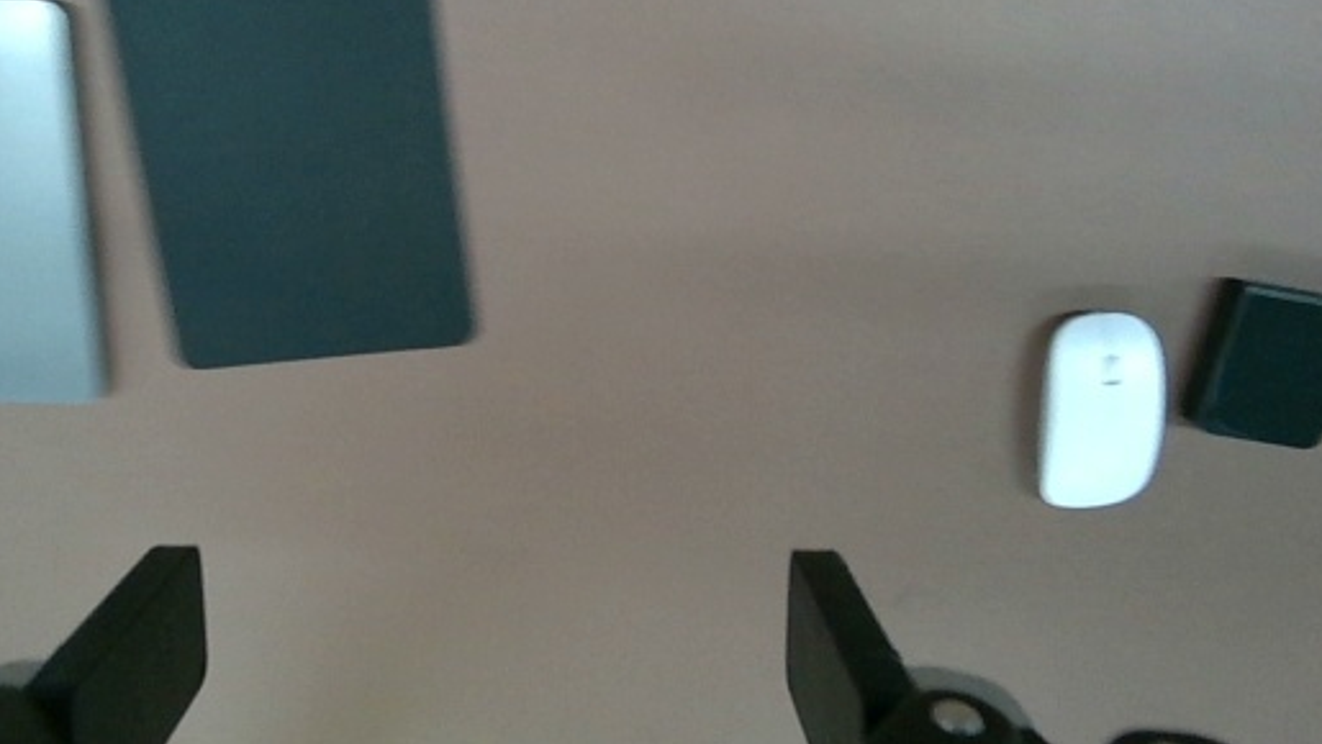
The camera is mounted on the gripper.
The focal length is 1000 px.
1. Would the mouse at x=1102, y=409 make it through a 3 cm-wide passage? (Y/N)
N
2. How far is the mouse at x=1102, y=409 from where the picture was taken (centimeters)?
51.7 cm
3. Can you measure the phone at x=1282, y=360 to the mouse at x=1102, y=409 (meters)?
0.104 m
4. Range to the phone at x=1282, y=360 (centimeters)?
52.6 cm
